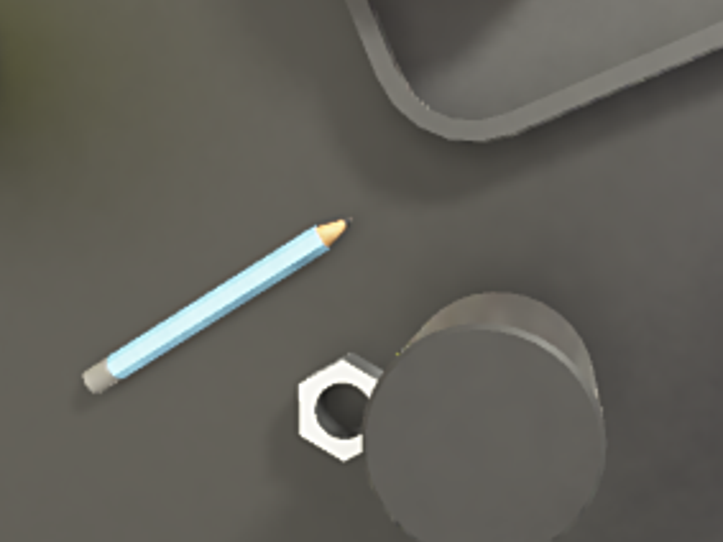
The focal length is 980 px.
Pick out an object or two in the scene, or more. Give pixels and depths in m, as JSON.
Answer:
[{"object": "pencil", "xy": [213, 305], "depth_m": 0.293}, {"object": "nut", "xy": [318, 407], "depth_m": 0.287}, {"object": "cylinder", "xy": [486, 430], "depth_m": 0.221}]

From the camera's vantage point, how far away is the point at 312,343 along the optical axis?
296 millimetres

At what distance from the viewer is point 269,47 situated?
0.290m

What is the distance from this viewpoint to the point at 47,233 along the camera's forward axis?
0.309m

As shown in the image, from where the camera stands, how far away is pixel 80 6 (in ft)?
0.984

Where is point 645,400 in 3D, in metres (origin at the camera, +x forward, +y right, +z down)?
(0.278, 0.083, 0.038)

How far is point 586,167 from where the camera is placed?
0.275 meters

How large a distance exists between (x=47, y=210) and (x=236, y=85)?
0.070 metres

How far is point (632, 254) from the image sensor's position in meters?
0.275

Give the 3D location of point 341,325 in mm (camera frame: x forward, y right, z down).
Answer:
(293, -6, 16)

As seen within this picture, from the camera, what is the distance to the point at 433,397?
22.3 centimetres

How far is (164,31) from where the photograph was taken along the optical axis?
29.6 cm

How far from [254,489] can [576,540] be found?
10.0 cm
